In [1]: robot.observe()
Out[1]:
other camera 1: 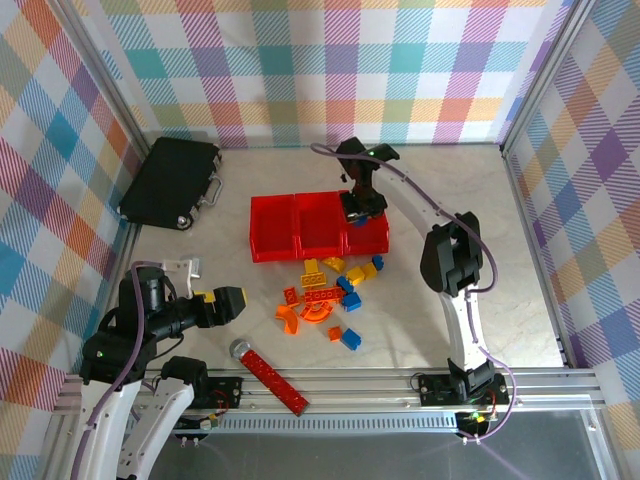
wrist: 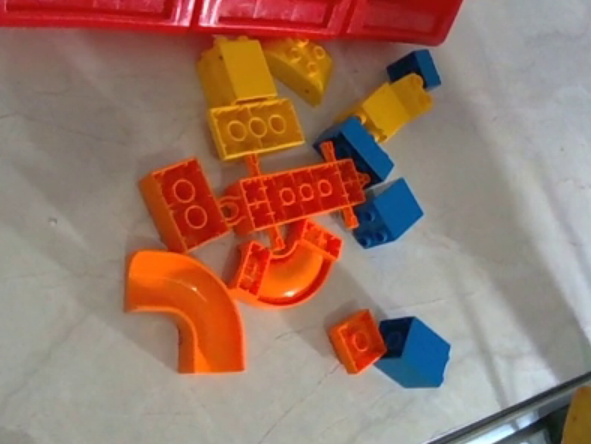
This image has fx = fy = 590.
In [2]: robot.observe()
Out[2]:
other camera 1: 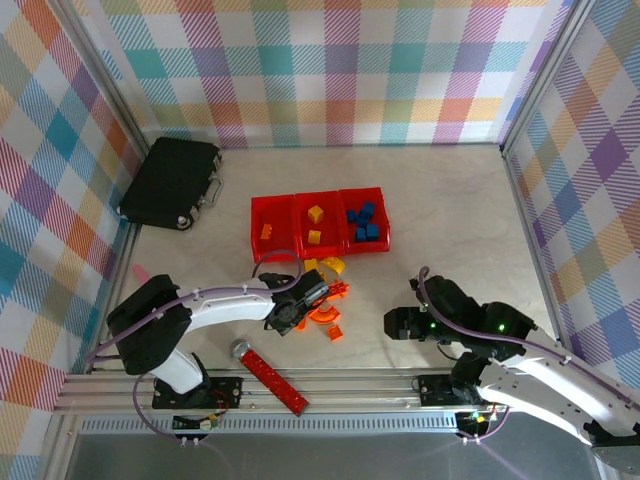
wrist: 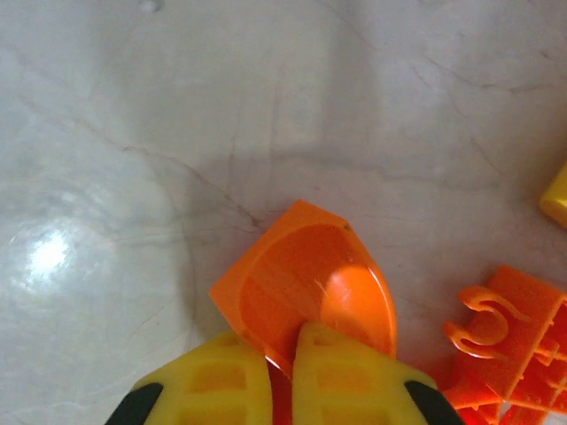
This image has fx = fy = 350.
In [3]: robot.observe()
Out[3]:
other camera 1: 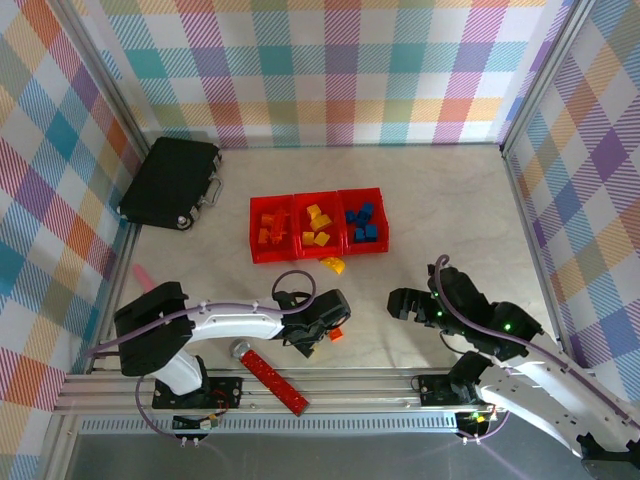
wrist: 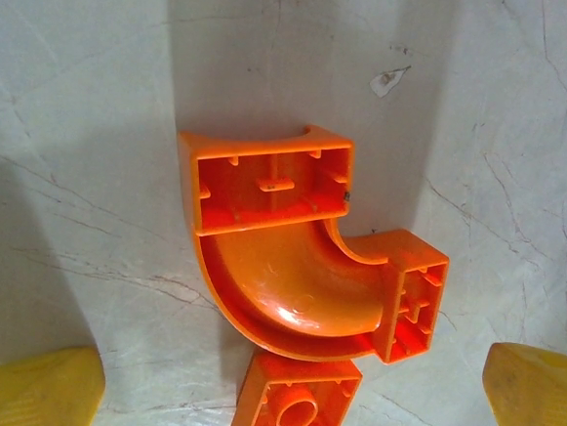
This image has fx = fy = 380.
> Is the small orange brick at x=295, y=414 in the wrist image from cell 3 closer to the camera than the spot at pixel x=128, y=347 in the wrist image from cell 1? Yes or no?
Yes.
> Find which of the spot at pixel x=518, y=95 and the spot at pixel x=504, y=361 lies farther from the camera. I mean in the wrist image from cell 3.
The spot at pixel x=518, y=95.
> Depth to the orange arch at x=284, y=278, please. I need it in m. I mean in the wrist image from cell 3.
Roughly 0.088 metres.
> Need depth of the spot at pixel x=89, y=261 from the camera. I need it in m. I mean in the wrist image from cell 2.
Roughly 0.084 metres.
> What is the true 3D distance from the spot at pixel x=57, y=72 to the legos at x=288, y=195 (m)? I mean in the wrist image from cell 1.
Roughly 0.154 metres.
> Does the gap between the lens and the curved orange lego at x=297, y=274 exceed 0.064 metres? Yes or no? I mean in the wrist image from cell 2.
Yes.
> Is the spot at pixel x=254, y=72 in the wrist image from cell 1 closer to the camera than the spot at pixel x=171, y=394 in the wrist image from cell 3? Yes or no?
No.
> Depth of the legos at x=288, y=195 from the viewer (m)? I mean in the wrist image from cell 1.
Roughly 0.370 metres.
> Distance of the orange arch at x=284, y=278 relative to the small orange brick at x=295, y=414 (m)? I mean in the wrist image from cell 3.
Roughly 0.049 metres.
